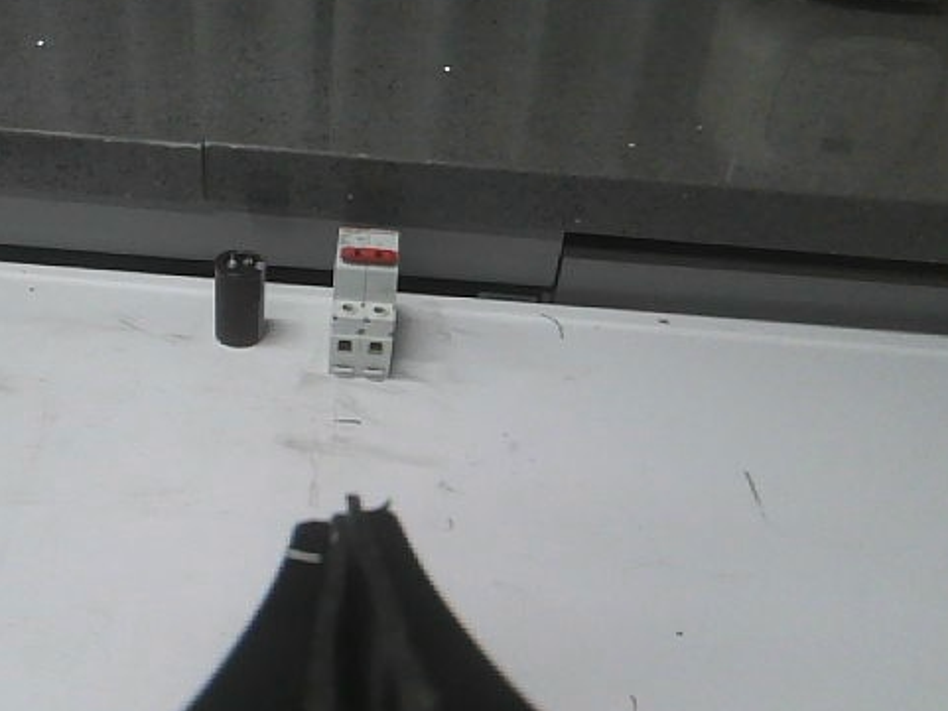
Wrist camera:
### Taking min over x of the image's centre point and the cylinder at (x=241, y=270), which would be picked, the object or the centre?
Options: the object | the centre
the object

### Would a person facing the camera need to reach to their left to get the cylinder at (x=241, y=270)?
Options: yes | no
no

